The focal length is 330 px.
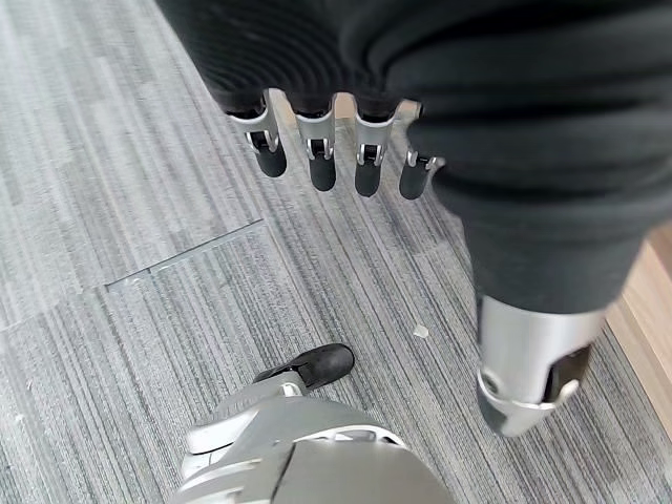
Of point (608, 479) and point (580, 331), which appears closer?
point (580, 331)

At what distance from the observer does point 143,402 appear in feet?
1.830

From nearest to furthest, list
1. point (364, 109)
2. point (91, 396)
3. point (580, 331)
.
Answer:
point (580, 331)
point (364, 109)
point (91, 396)

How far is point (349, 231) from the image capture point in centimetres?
61.8

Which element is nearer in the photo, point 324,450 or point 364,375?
point 324,450

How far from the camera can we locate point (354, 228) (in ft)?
2.032

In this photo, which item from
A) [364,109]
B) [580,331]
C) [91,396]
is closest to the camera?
[580,331]

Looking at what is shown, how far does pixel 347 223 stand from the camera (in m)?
0.620

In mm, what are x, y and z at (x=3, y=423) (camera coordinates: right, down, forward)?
(-565, 255, 539)

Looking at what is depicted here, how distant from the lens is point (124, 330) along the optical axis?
573mm

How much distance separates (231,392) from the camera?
566 millimetres

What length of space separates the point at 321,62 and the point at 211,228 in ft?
1.952

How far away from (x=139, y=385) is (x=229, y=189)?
0.378m

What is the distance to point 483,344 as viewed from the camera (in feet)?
0.226

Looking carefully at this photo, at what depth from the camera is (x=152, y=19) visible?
662mm

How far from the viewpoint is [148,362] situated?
568mm

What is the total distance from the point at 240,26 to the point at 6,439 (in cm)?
78.9

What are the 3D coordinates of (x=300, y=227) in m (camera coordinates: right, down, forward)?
(-0.079, -0.081, 0.616)

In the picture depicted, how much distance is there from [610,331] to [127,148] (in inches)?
37.85

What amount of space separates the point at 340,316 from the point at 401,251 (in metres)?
0.167

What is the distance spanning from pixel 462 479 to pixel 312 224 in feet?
1.700

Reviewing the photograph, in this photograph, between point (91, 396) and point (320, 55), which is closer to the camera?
point (320, 55)

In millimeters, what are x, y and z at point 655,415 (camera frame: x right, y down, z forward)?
(561, 260, 585)
